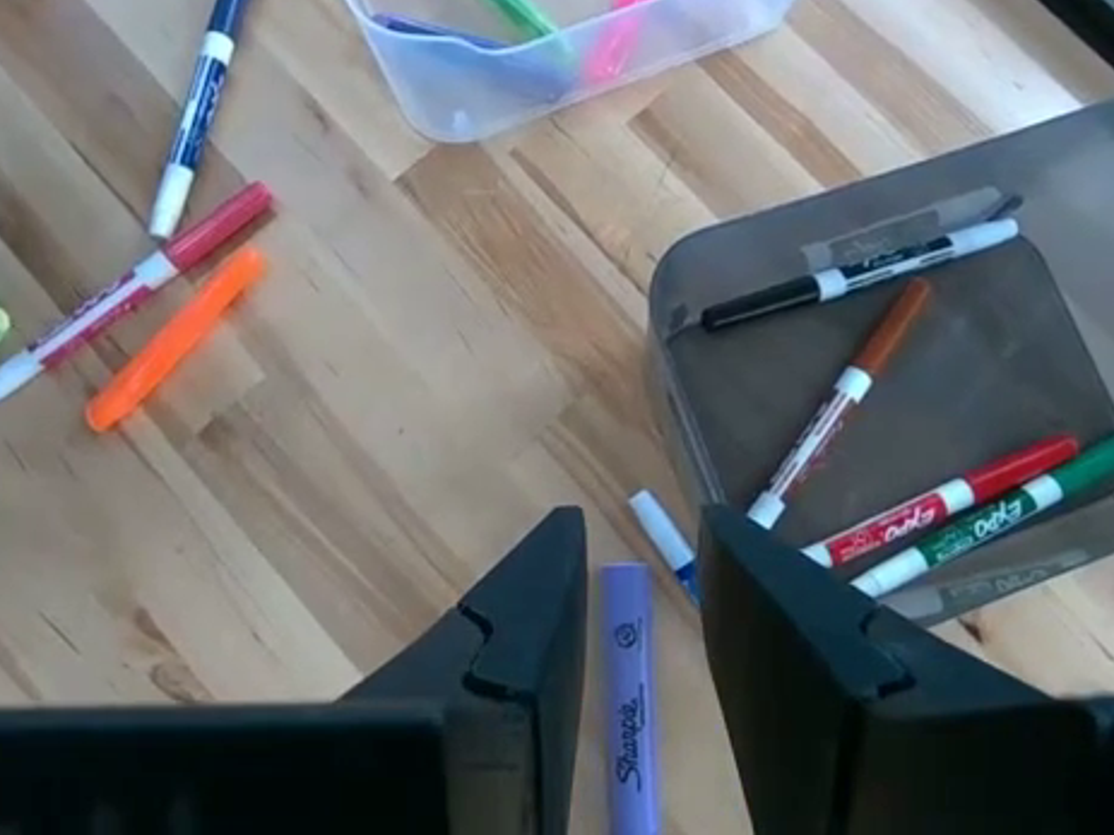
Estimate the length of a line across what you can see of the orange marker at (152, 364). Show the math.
Actual size ≈ 9.0 cm
Endpoints: (93, 427), (259, 254)
Apparent size = √((259 - 93)² + (427 - 254)²) = 240 px
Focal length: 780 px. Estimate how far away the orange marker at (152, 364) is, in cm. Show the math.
Distance = focal length · actual size / apparent size = 780 · 9.0 / 240 = 29.2 cm
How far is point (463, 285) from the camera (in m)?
0.312
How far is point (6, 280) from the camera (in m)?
0.304
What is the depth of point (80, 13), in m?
0.328
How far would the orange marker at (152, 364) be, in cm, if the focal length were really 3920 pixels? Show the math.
Distance = focal length · actual size / apparent size = 3920 · 9.0 / 240 = 147.0 cm
